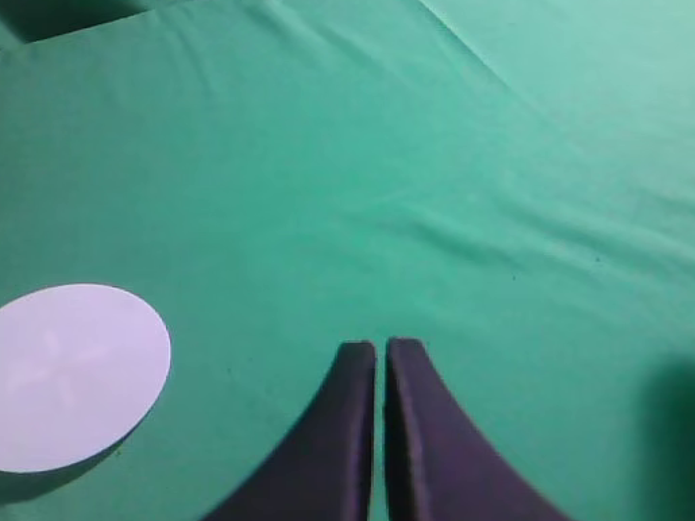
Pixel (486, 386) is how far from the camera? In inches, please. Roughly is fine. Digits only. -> 14
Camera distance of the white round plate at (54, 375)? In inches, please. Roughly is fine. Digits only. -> 15
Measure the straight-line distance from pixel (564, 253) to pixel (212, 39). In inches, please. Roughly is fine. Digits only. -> 16
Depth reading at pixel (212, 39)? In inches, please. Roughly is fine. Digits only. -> 25
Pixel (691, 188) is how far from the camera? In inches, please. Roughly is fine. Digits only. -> 17
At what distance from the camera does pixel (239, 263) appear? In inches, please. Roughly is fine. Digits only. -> 17
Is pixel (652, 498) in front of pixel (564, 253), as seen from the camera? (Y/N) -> Y
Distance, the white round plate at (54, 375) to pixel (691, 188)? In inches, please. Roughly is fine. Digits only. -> 16
